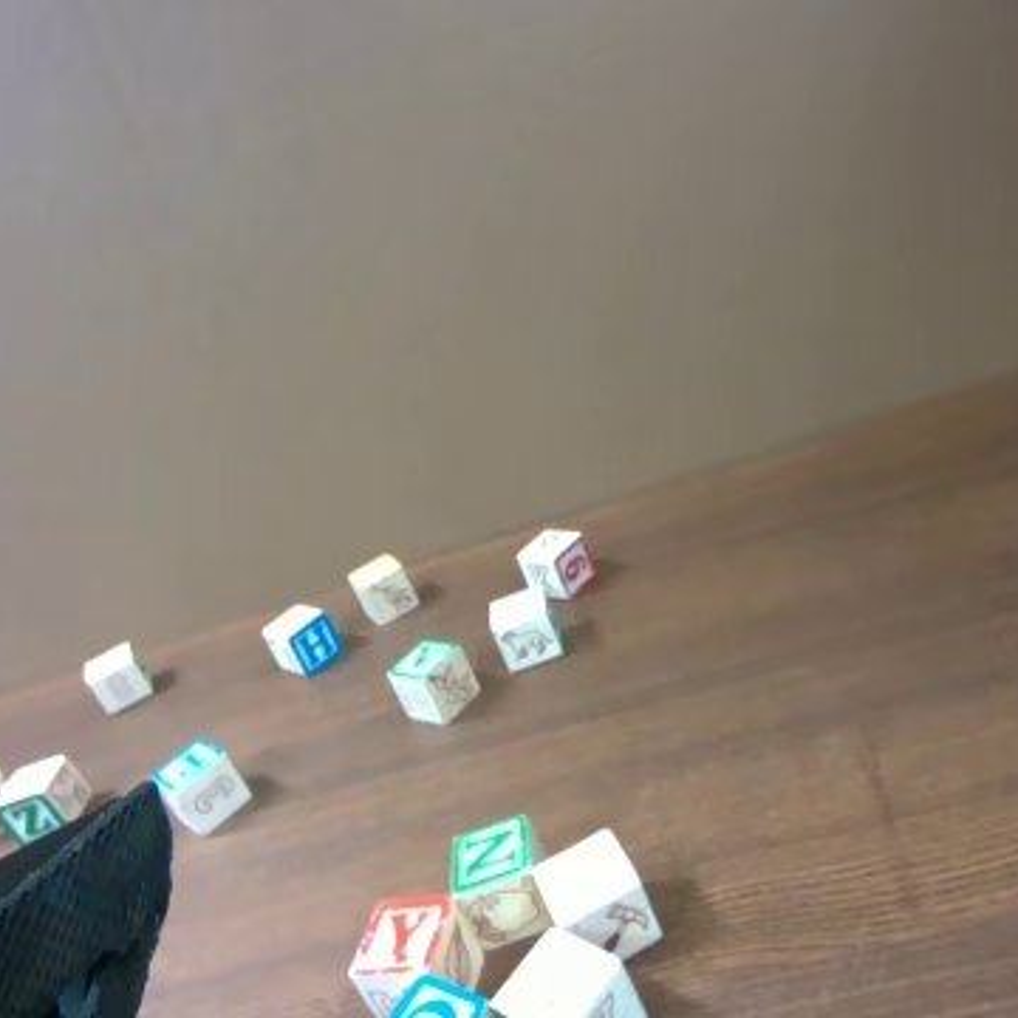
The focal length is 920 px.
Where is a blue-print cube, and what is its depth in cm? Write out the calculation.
Position in the image: (205, 790)
Opposite edges: (178, 754), (225, 817)
Span in the image = sqrt((225 - 178)^2 + (817 - 754)^2) = 79 px
Physical span ≈ 3.9 cm
Distance from the camera = focal length * physical span / span in the image = 920 * 3.9 / 79 = 45.4 cm
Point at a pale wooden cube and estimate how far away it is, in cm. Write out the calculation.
Position in the image: (586, 880)
Opposite edges: (571, 849), (625, 958)
Span in the image = sqrt((625 - 571)^2 + (958 - 849)^2) = 122 px
Physical span ≈ 3.9 cm
Distance from the camera = focal length * physical span / span in the image = 920 * 3.9 / 122 = 29.4 cm
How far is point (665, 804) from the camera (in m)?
0.367
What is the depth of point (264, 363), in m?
0.583
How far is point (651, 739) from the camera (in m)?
0.405
